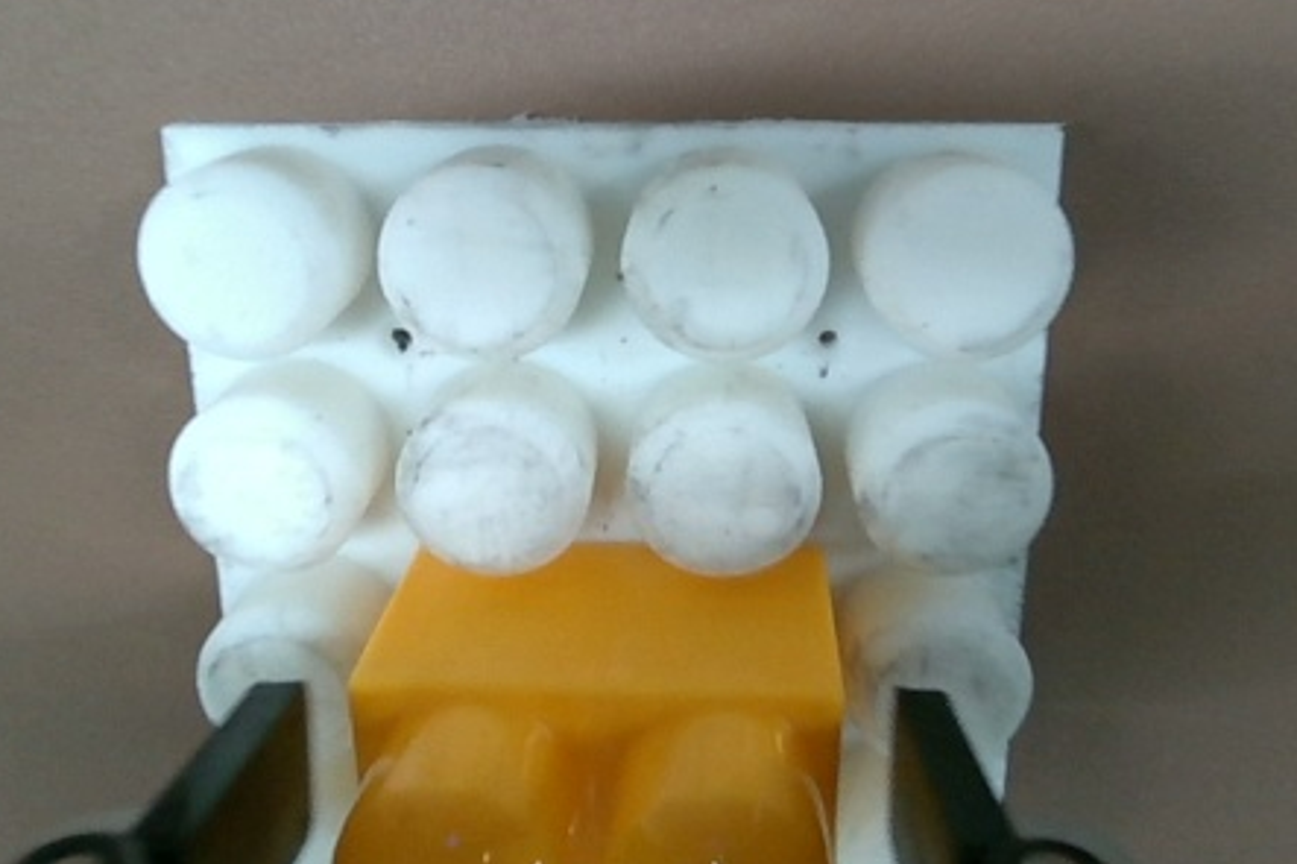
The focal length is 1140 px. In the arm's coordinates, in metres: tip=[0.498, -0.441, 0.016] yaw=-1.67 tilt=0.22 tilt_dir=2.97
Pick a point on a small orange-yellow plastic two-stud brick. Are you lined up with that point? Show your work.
Small orange-yellow plastic two-stud brick: pixel (616, 721)
Going straight down, the gripper lands at: (602, 726)
Offset right in the picture ≈ 0.004 m
Offset up in the picture ≈ 0.018 m
Picture right, in the arm's axes = (cos(yaw), sin(yaw)) = (cos(-1.67), sin(-1.67)) = (-0.099, -0.995)
Picture up, in the arm's axes = (-sin(yaw), cos(yaw)) = (0.995, -0.099)
Move = offset right * picture right + offset up * picture up = 0.004 * (-0.099, -0.995) + 0.018 * (0.995, -0.099) = (0.018, -0.006) m
Goal = tip + move = (0.498, -0.441) + (0.018, -0.006) = (0.516, -0.447) m
Length of the move = sqrt(0.018^2 + (-0.006)^2) = 0.019 m
Lined up (within 0.02 m)? 0.019 < 0.02, so yes
